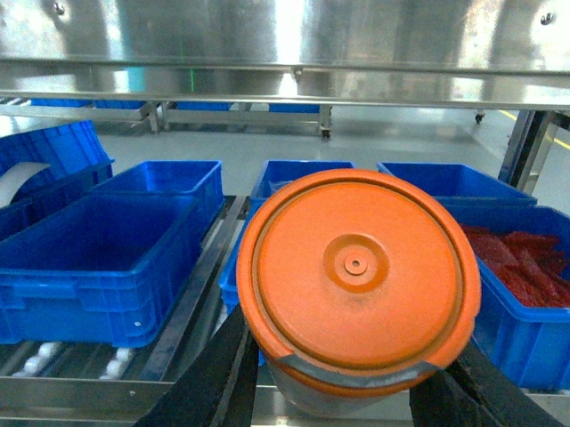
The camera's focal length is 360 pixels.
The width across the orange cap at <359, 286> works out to 43 mm.
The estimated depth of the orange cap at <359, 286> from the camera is 66 mm.
